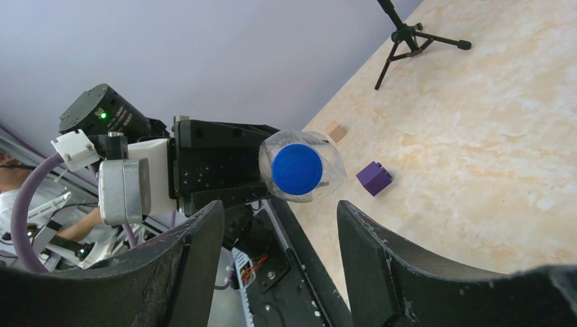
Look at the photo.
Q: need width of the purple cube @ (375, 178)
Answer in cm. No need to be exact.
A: 4
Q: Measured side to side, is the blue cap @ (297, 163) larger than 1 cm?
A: Yep
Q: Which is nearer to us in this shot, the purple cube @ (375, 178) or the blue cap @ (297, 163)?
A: blue cap
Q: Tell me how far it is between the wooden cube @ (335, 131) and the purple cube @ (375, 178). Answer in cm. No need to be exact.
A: 20
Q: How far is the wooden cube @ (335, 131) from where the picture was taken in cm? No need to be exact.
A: 63
